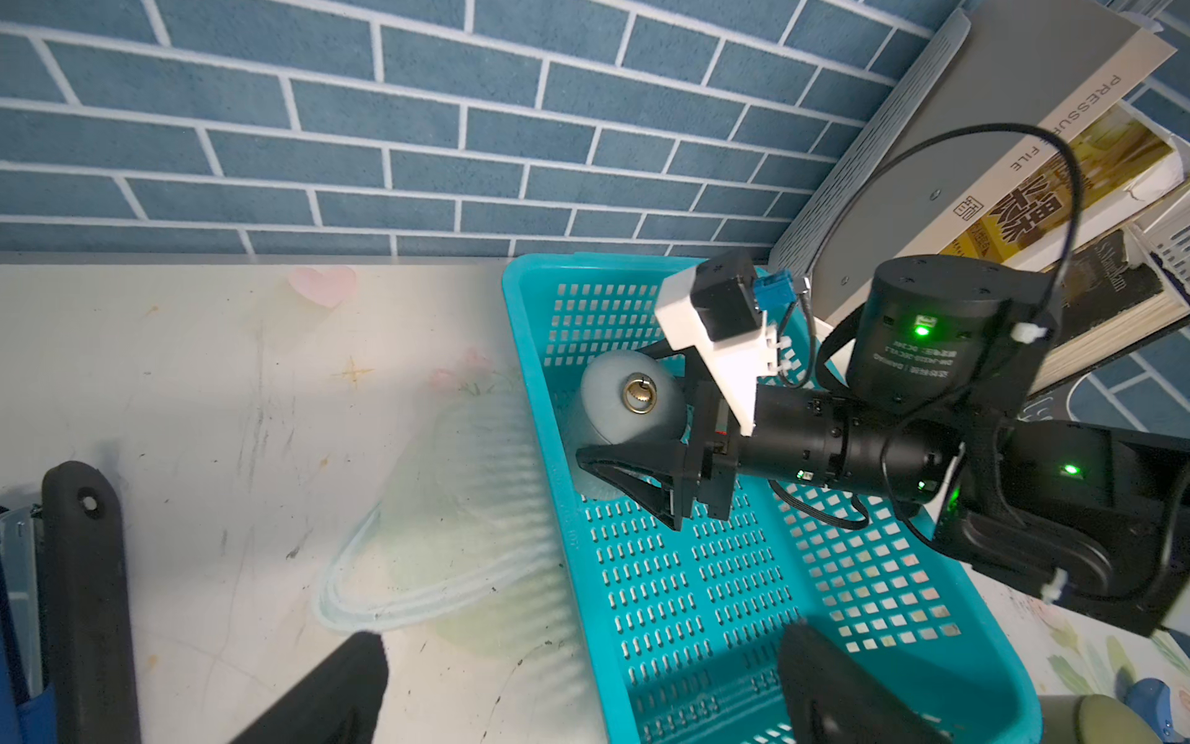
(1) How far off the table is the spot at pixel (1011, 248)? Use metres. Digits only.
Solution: 0.181
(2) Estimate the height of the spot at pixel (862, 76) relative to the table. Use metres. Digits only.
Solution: 0.209
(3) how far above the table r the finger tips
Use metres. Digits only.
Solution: 0.208
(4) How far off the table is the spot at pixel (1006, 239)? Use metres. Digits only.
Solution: 0.183
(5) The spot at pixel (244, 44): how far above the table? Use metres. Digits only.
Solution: 0.145
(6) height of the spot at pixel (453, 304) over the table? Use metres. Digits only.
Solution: 0.000
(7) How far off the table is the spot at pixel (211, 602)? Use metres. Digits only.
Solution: 0.000
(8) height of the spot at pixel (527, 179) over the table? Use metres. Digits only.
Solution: 0.073
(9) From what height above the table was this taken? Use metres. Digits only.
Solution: 0.312
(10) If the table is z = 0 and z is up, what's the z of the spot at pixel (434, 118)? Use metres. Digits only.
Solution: 0.116
